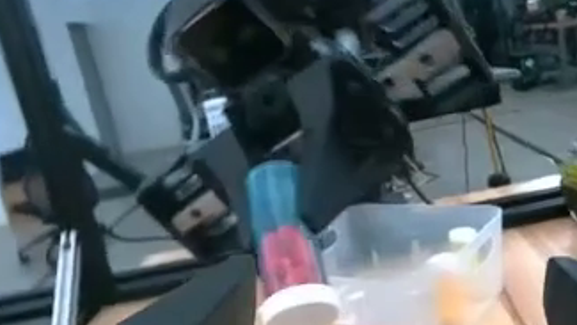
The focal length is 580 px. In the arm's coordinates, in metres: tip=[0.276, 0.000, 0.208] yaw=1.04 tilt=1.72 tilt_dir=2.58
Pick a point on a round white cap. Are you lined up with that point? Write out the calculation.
Round white cap: pixel (299, 309)
Where the gripper would land if lowered straight down: below the picture
Error right in the picture ≈ -0.035 m
Error up in the picture ≈ 0.080 m
Picture right, in the arm's axes = (cos(yaw), sin(yaw)) = (cos(1.04), sin(1.04)) = (0.506, 0.862)
Picture up, in the arm's axes = (-sin(yaw), cos(yaw)) = (-0.862, 0.506)
Move = error right × picture right + error up × picture up = -0.035 × (0.506, 0.862) + 0.080 × (-0.862, 0.506) = (-0.087, 0.010) m
Goal = tip + move = (0.276, 0.000) + (-0.087, 0.010) = (0.189, 0.010) m
Distance to move = √((-0.087)² + 0.010²) = 0.088 m
Lined up (within 0.02 m)? 0.088 ≥ 0.02, so no
